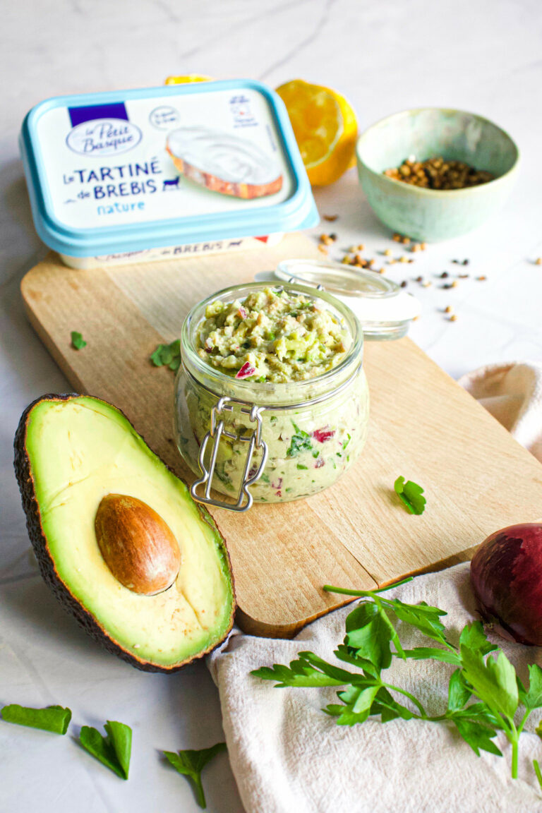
Which has the larger depth value, the glass jar or the ceramic bowl seen at [431, 143]? ceramic bowl
Tell me the distance from the viewpoint to point [310, 568]. (Unit: centimeters) 43.1
Distance of the jar lid seen at [358, 293] from camera < 30 cm? No
Determine the distance from the blue lid on container seen at [164, 167] to the jar lid seen at [358, 293]. (Unit: centimeters) 13.2
